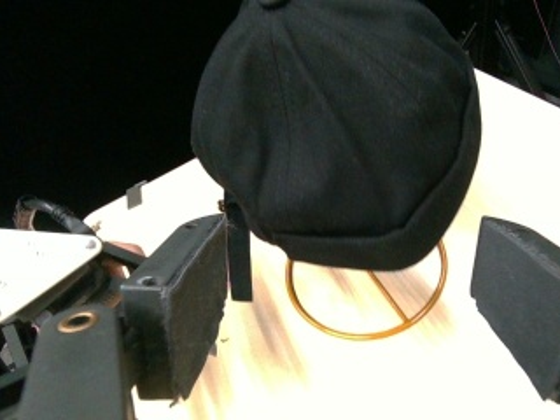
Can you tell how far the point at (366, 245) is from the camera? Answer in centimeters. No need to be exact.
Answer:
18 centimeters
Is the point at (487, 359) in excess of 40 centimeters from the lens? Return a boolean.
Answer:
false
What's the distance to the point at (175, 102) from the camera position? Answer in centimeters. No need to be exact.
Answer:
117 centimeters
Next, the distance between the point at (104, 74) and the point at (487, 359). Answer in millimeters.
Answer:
1100 millimeters
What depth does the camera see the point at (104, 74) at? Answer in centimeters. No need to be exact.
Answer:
105 centimeters
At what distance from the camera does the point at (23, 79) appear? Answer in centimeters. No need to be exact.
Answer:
99 centimeters
